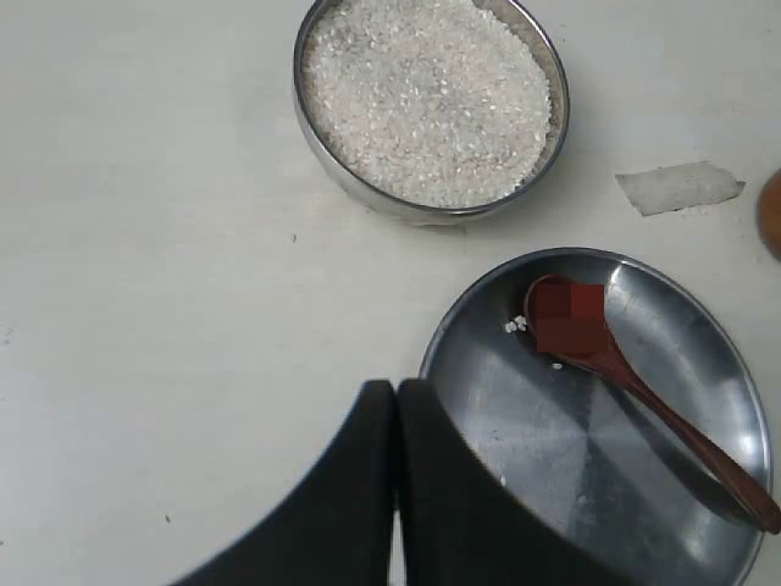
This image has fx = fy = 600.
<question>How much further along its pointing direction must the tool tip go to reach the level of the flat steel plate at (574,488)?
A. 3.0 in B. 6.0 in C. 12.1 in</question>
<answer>B</answer>
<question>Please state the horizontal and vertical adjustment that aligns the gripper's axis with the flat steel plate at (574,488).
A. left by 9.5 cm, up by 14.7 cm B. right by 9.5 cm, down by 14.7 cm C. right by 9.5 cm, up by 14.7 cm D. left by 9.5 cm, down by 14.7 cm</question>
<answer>B</answer>
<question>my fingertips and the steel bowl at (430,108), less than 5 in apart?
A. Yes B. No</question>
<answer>B</answer>
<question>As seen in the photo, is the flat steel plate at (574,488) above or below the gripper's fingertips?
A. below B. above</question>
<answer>A</answer>
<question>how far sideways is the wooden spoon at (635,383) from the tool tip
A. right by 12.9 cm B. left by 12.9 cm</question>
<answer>A</answer>
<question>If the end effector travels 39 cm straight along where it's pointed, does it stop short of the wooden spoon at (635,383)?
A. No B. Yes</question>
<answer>A</answer>
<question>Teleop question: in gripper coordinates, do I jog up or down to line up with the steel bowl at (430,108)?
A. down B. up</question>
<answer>B</answer>
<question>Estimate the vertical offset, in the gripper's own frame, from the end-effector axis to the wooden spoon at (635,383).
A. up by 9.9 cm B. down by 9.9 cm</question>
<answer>B</answer>
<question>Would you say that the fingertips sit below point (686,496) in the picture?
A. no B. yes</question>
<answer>A</answer>
